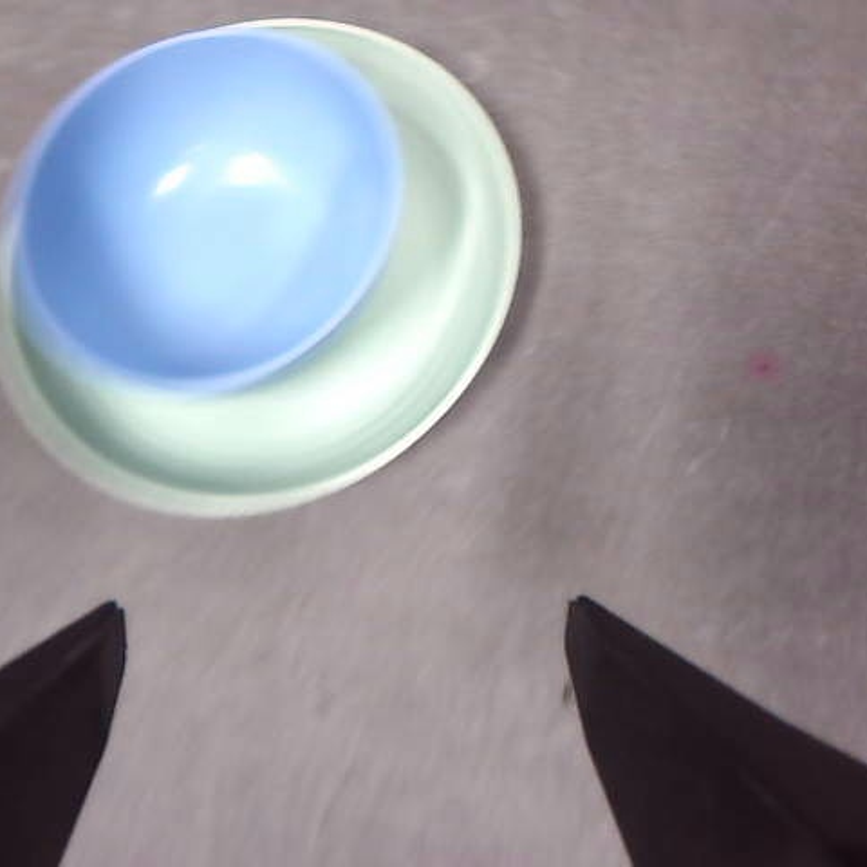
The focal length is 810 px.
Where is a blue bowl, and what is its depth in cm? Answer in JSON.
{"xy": [205, 203], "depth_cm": 34.9}
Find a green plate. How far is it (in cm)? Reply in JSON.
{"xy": [280, 443], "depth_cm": 30.9}
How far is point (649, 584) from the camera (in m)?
0.278
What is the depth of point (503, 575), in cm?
28.6
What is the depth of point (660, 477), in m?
0.287
